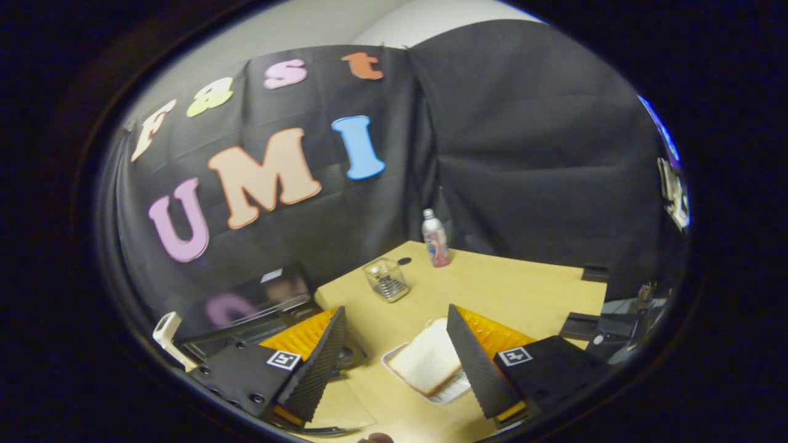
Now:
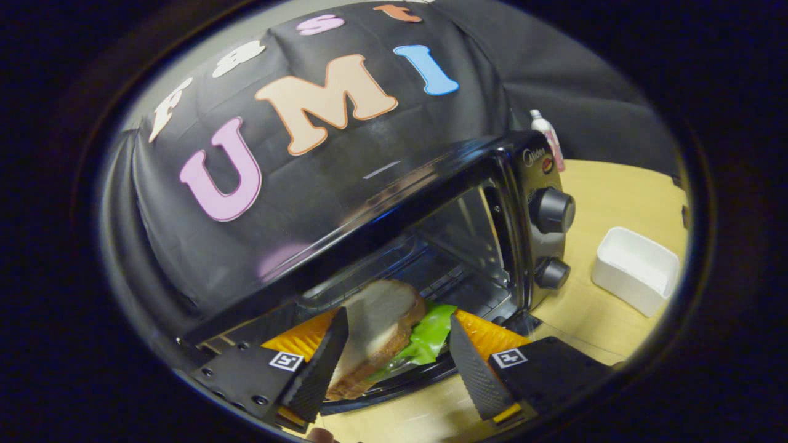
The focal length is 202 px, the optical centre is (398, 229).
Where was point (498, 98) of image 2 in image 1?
[427, 175]
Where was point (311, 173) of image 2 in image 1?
[244, 241]
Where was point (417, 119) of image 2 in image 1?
[335, 205]
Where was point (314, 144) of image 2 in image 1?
[247, 221]
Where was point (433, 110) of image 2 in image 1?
[352, 196]
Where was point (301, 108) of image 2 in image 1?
[241, 185]
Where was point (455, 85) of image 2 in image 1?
[381, 166]
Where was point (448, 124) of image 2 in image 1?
[363, 211]
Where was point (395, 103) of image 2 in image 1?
[318, 188]
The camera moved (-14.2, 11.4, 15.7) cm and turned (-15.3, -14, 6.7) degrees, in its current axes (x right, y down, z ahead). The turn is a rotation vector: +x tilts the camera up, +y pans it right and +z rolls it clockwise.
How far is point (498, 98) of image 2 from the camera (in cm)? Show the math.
Match in image 1: (427, 175)
Lens distortion: too large to triangulate
Depth by eye: about 62.7 cm
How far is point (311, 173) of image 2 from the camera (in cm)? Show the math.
Match in image 1: (244, 241)
Lens distortion: too large to triangulate
Depth by eye: about 47.2 cm
